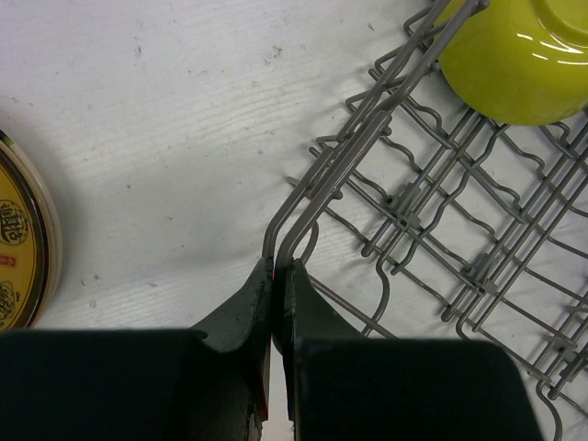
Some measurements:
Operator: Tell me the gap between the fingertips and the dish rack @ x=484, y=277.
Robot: Something like 7.3 inches.
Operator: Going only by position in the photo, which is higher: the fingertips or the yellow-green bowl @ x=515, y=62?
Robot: The yellow-green bowl @ x=515, y=62 is higher in the photo.
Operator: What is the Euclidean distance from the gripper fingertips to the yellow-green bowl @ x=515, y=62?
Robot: Distance is 6.4 inches.
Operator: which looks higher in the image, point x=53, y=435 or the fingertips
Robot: In the image, the fingertips appear higher than point x=53, y=435.
